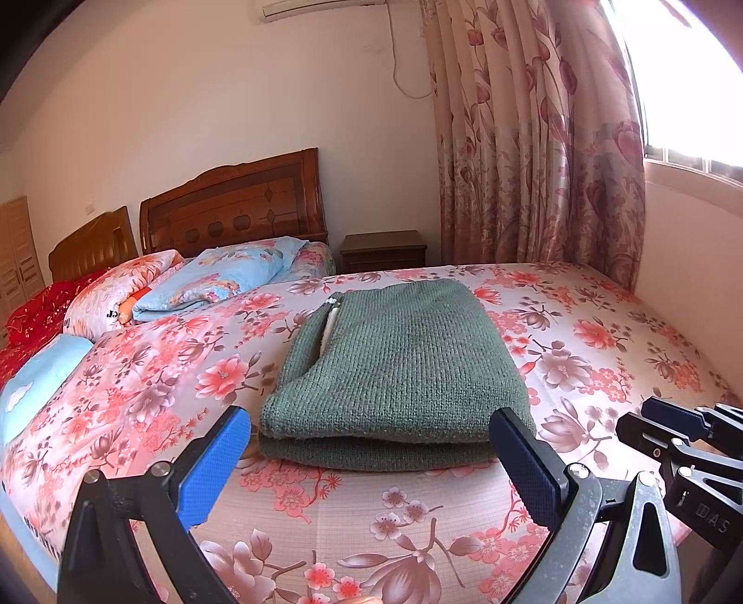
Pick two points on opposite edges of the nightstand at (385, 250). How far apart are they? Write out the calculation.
True size ≈ 46.6 cm
Edge pixels: (340, 254), (425, 248)
Apparent size = sqrt((425 - 340)^2 + (254 - 248)^2) = 85 px
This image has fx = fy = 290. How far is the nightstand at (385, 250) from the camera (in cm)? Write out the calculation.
Distance from the camera = focal length * true size / apparent size = 290 * 46.6 / 85 = 159.0 cm
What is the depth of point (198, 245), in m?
1.693
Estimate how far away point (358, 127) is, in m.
1.452
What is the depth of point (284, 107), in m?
1.367
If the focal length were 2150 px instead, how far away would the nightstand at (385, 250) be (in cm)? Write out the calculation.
Distance from the camera = focal length * true size / apparent size = 2150 * 46.6 / 85 = 1178.7 cm
